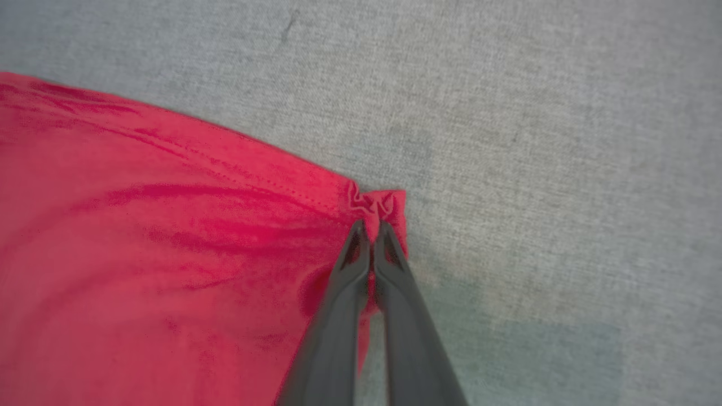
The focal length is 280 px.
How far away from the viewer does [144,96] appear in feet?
0.39

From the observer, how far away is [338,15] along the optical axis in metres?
0.12

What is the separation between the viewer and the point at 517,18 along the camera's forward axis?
11.1 centimetres

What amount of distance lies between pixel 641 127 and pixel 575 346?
91 mm

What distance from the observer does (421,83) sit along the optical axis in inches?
4.37

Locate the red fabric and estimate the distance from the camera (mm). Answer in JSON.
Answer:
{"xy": [140, 254], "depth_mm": 112}

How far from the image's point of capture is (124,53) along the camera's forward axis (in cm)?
12.0

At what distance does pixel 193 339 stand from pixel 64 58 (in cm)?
14.3

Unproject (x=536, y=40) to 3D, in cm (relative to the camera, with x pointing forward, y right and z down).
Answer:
(11.0, 7.1, -6.5)

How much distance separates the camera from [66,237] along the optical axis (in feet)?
0.37

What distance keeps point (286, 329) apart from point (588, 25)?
17.4cm

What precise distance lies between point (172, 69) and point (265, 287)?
0.338 feet

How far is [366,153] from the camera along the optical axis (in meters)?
0.11

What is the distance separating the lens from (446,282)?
108mm

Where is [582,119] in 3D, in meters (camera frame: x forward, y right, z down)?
(0.106, 0.087, -0.032)
